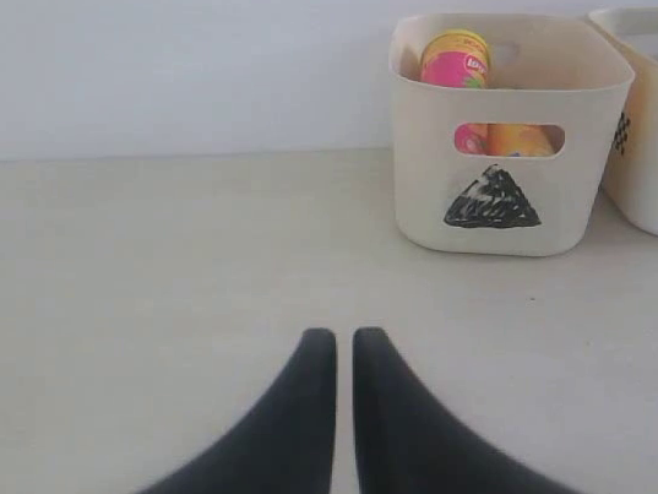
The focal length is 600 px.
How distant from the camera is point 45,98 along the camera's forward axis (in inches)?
25.76

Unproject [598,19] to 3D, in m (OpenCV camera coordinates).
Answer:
(0.268, -0.226, 0.591)

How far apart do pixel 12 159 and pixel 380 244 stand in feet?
1.464

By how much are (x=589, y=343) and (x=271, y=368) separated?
0.706ft

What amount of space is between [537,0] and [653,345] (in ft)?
1.226

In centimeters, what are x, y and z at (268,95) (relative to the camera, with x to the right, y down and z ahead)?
(-6.5, -16.6, 65.6)

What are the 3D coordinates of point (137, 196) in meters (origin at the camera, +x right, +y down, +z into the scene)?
(-0.190, -0.050, 0.609)

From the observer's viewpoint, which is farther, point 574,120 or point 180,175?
point 180,175

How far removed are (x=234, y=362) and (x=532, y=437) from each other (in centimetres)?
19.1

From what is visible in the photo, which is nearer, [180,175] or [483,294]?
[483,294]

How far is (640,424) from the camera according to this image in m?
0.351

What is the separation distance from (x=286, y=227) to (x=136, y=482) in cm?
26.7

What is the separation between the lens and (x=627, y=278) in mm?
466

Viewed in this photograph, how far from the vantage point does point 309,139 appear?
688mm

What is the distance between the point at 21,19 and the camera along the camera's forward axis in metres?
0.607

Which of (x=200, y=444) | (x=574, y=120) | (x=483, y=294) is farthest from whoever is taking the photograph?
(x=483, y=294)

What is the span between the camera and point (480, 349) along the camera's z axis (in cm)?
40.7

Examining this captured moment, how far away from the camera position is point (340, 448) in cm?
10.9

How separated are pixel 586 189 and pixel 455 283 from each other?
0.122 metres

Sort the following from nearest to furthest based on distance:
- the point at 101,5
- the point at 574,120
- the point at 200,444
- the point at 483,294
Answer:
the point at 200,444 → the point at 574,120 → the point at 483,294 → the point at 101,5

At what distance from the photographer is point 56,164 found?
675 mm

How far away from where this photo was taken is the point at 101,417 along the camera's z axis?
37.3cm

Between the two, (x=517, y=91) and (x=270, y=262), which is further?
(x=270, y=262)
